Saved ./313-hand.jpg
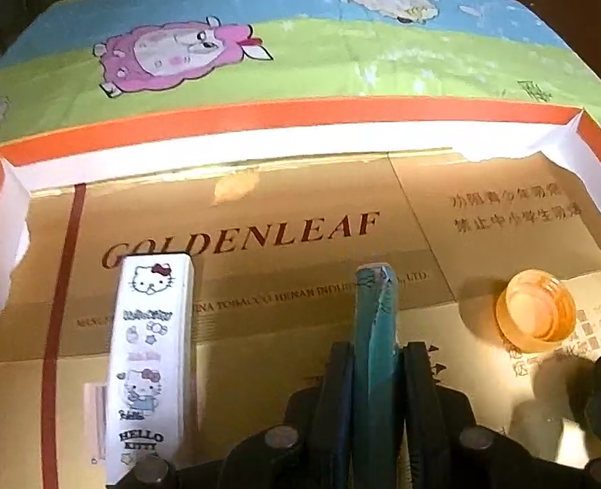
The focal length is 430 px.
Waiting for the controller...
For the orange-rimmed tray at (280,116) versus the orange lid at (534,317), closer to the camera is the orange lid.
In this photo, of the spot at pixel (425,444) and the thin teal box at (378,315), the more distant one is the thin teal box at (378,315).
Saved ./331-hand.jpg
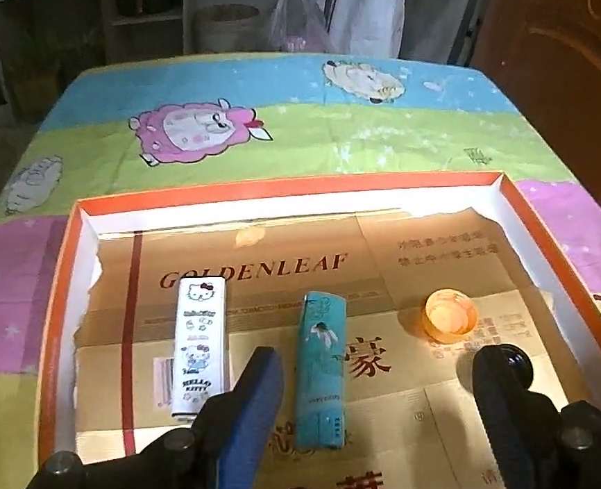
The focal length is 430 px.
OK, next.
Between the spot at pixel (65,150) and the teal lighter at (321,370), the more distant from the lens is the spot at pixel (65,150).
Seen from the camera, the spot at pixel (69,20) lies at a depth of 135.9 centimetres.
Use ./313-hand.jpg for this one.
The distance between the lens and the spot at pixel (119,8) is 31.8 centimetres.
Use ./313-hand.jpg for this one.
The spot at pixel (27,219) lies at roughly 17.0 centimetres from the camera.
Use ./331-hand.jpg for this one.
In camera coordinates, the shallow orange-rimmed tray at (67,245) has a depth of 22.1 centimetres.
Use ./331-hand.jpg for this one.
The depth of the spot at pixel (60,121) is 37.6 centimetres.
